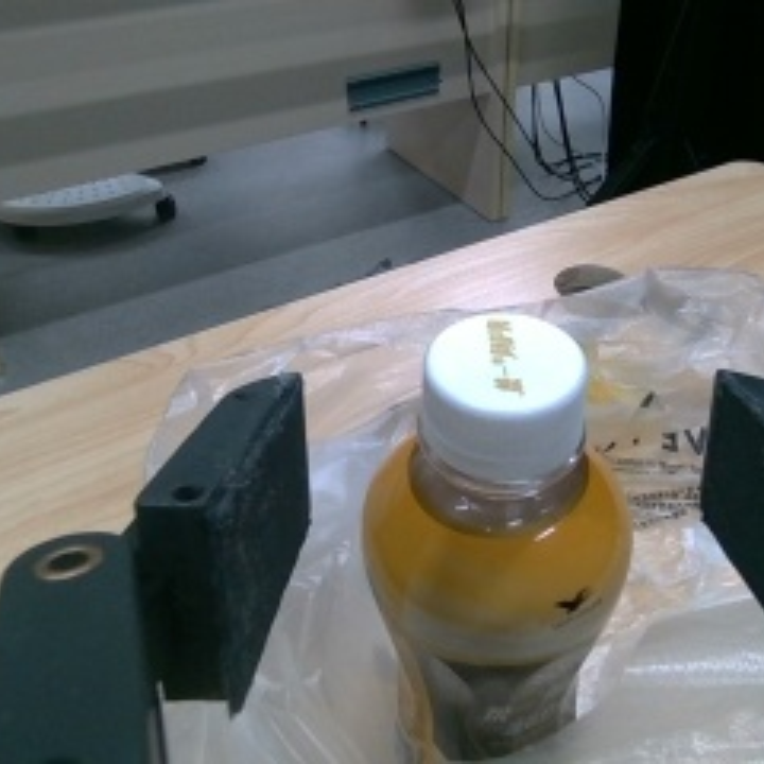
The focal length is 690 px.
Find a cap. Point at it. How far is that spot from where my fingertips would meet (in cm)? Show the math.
Where the fingertips would meet: pixel (495, 428), depth ≈ 11.4 cm
Cap: pixel (504, 374), depth ≈ 12.0 cm
Forward = object depth - fingertip depth = 12.0 - 11.4 = 0.6 cm
Right of the fingertips ≈ 0.2 cm
Down from the fingertips ≈ -0.9 cm
Distance = √(forward² + right² + down²) = √(0.6² + 0.2² + (-0.9)²) = 1.1 cm
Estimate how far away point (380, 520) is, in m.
0.141
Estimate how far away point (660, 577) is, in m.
0.268
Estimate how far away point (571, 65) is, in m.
1.602
